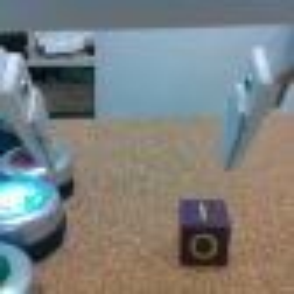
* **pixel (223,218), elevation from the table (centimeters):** 3.4
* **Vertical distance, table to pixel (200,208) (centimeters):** 3.5
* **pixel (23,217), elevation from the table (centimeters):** 3.8
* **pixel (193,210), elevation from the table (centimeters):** 3.5
